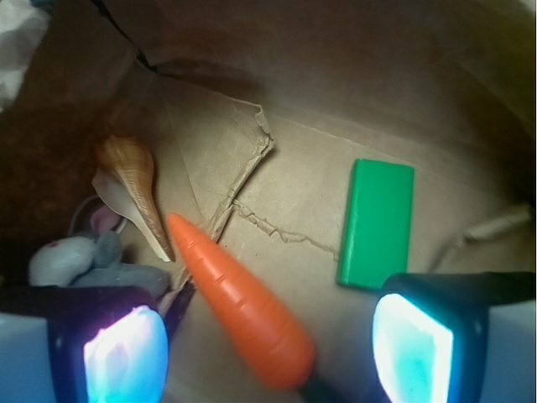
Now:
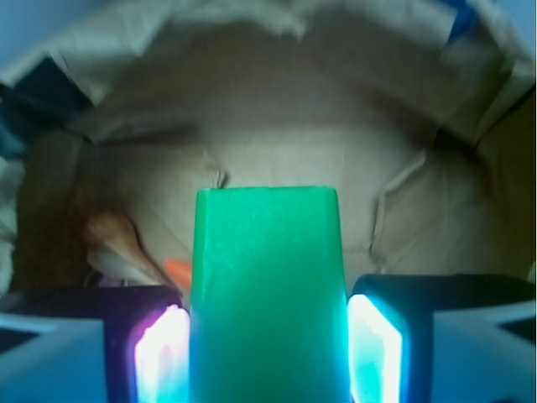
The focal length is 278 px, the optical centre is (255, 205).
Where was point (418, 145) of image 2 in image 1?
[514, 197]
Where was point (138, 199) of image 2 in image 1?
[171, 141]
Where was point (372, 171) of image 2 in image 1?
[449, 207]
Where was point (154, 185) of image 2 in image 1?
[194, 132]
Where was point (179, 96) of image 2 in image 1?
[256, 42]
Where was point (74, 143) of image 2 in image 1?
[127, 54]
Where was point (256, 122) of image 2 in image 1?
[330, 103]
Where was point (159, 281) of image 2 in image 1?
[155, 234]
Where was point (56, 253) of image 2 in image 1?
[67, 163]
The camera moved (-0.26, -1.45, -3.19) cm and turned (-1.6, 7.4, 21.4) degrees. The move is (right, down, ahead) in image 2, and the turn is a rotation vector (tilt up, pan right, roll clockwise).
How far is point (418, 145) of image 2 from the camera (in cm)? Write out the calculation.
Match in image 1: (514, 197)
Lens distortion: too large to triangulate
Depth by eye: about 18.1 cm
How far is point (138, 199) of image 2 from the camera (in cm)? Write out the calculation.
Match in image 1: (171, 141)
Lens distortion: small
With the camera's turn undone = (171, 141) rotated by (1.6, -7.4, -21.4) degrees = (110, 173)
Shift in x = 110 - 138 = -28 px
Pixels from centre = 110 - 255 = -145 px
Depth = (focal length * move right - pixels from centre * move ahead) / shift = (278 * (-0.26) - (-145) * (-3.19)) / (-28) = (-72.28 - 462.55) / (-28) = -534.83 / (-28) = 19.1 cm
